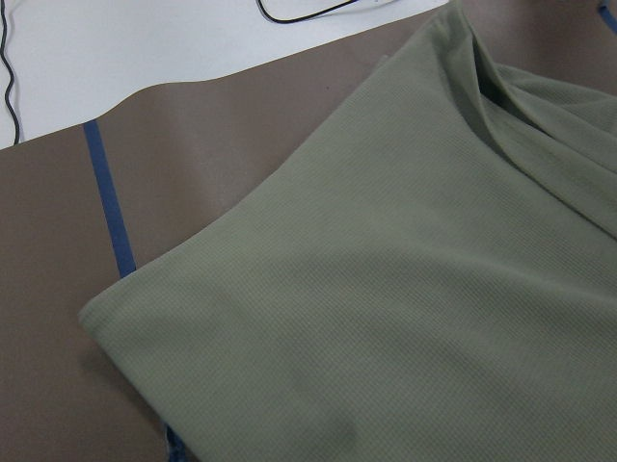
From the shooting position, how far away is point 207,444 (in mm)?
213

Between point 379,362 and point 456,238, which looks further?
point 456,238

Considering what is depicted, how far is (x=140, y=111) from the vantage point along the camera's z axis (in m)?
0.32

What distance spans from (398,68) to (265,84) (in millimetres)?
98

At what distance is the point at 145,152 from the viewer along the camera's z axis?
300 millimetres

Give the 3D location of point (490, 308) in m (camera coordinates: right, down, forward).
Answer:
(0.096, 0.040, 0.238)

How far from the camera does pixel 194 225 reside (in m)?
0.27

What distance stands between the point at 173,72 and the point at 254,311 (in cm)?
34.9

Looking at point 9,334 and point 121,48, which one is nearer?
point 9,334

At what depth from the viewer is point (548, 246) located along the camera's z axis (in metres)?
0.26

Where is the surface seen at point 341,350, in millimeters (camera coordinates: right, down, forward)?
(17, 61, 231)

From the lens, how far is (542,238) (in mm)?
257

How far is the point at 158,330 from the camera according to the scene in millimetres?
240

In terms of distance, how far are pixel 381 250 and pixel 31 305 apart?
0.20 meters

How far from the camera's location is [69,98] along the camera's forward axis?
47.4 cm

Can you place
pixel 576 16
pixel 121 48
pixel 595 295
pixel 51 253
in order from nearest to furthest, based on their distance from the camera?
pixel 595 295 → pixel 51 253 → pixel 576 16 → pixel 121 48

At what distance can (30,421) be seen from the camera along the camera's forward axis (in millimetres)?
221

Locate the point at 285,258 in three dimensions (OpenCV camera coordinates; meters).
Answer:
(-0.013, 0.014, 0.258)

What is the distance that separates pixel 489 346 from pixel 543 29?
261 millimetres

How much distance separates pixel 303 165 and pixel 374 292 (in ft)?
0.32

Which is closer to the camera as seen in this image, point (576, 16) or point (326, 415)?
point (326, 415)

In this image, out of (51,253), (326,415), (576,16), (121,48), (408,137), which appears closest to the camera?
(326,415)

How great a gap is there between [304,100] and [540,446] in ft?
0.82
